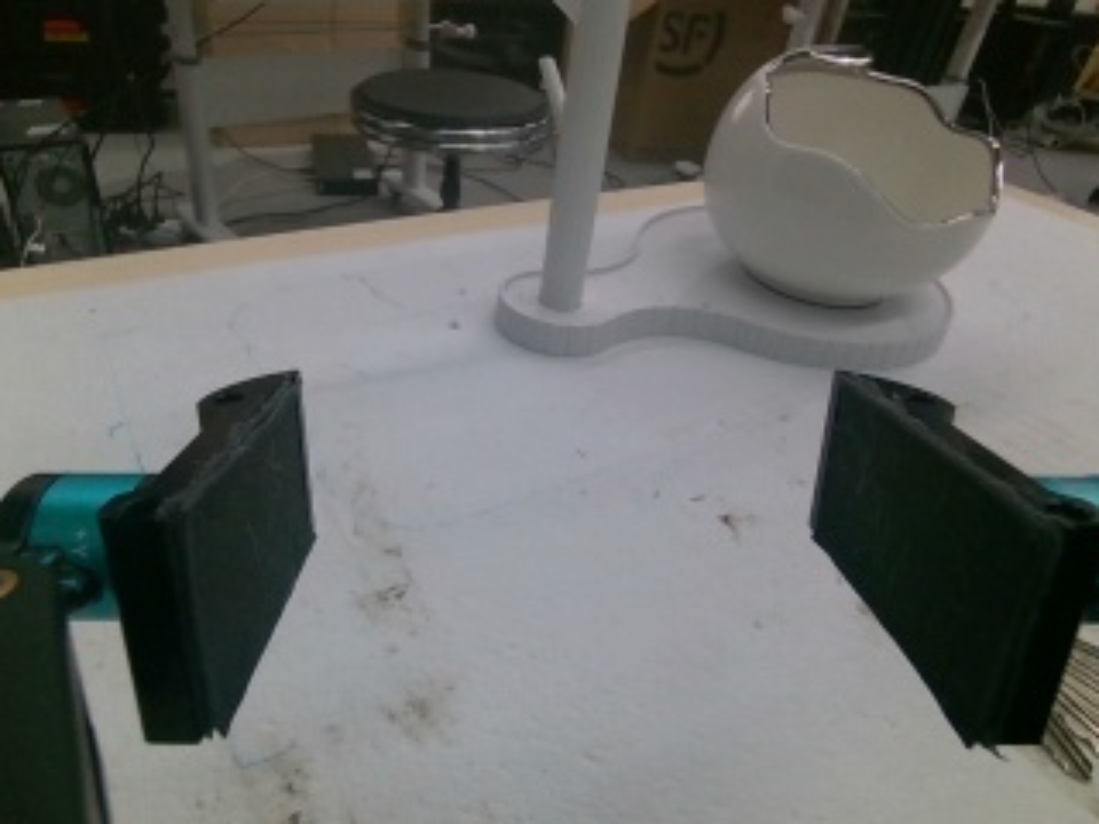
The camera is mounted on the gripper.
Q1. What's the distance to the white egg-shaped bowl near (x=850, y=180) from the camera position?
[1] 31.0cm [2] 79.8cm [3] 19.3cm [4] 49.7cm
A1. 1

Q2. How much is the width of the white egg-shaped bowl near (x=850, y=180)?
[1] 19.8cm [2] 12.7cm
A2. 2

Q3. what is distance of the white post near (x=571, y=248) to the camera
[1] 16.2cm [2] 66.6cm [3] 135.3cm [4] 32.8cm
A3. 4

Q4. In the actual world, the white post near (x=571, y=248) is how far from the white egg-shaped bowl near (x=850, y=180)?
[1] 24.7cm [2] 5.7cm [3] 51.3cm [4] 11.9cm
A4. 4

